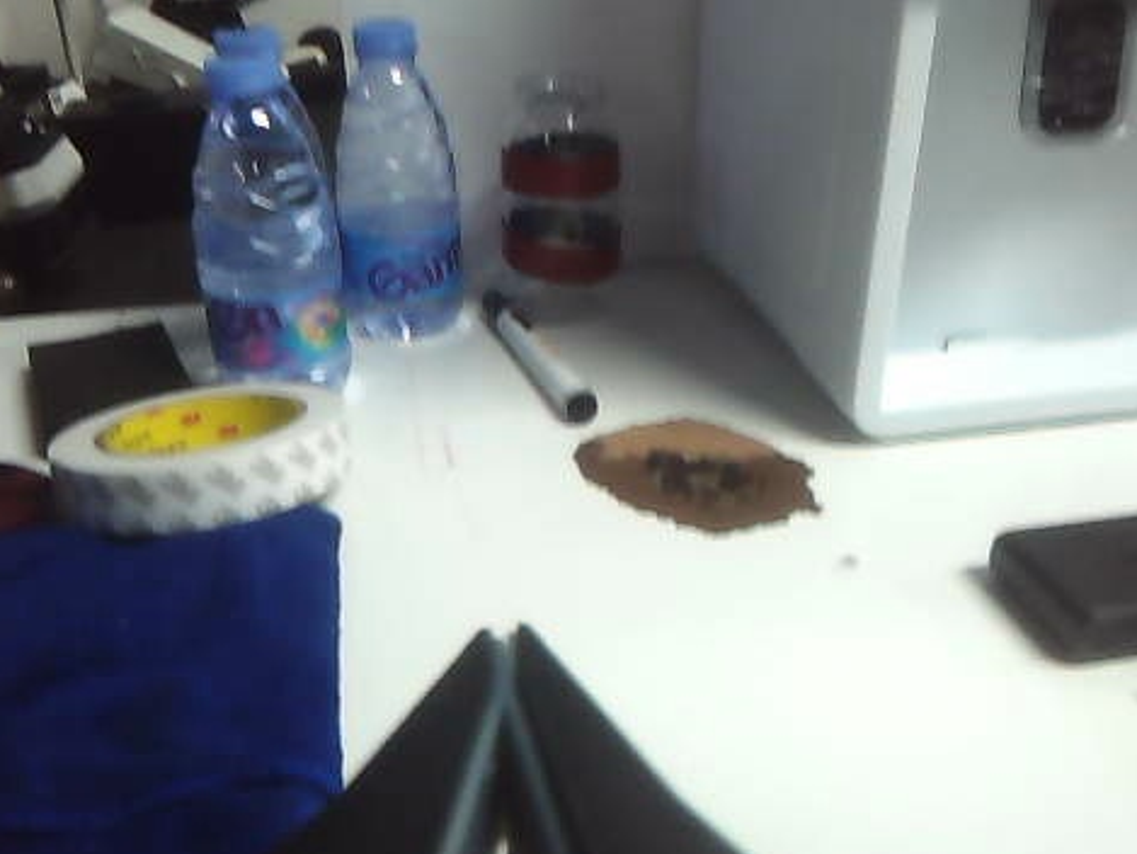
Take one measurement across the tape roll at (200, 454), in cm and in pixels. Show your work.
True span ≈ 10.8 cm
Opposite edges: (56, 488), (348, 429)
Apparent span = √((348 − 56)² + (488 − 429)²) = 298 px
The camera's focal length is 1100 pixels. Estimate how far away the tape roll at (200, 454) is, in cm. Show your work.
Distance = focal length × true span ÷ apparent span = 1100 × 10.8 ÷ 298 = 39.9 cm
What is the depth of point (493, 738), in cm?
8.9
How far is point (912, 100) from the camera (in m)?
0.40
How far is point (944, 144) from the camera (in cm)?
45.1
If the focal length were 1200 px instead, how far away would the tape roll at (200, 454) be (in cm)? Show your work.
Distance = focal length × true span ÷ apparent span = 1200 × 10.8 ÷ 298 = 43.5 cm
